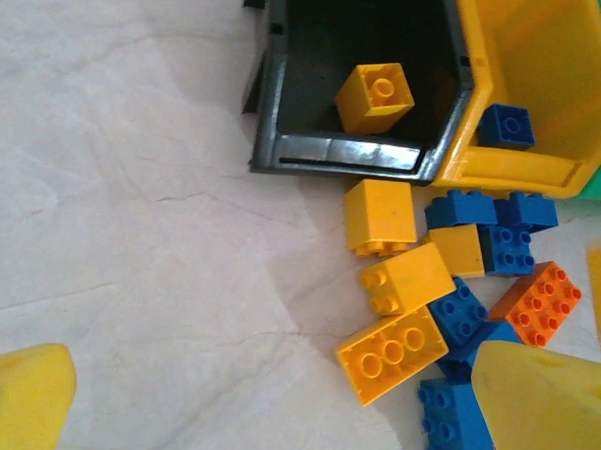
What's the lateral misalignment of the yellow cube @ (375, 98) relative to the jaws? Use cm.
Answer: Right: 6.7 cm
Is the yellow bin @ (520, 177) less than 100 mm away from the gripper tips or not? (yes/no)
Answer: No
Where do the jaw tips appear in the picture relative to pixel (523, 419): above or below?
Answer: Above
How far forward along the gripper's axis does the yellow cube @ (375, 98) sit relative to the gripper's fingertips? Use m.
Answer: 0.193 m
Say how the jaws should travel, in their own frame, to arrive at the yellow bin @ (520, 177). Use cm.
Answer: Right: 17.0 cm, then down: 2.3 cm, then forward: 18.4 cm
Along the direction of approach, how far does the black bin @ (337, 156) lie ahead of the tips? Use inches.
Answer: 6.4 in
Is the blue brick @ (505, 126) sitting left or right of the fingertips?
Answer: Right
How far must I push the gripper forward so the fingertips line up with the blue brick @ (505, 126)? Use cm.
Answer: 22.6 cm
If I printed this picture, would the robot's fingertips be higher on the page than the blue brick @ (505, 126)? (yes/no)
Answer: No
